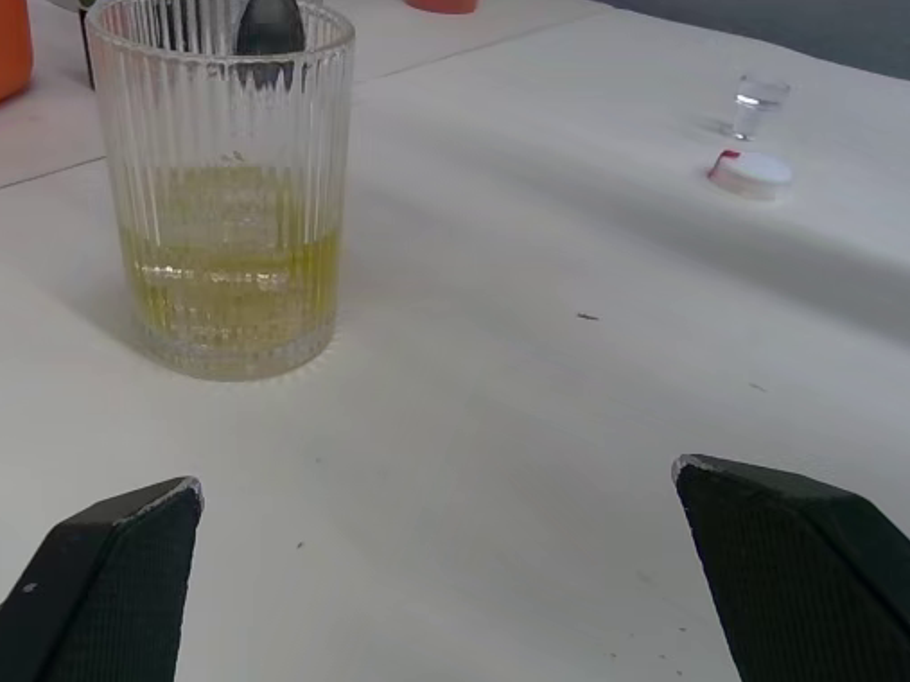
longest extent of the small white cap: 3.9 cm
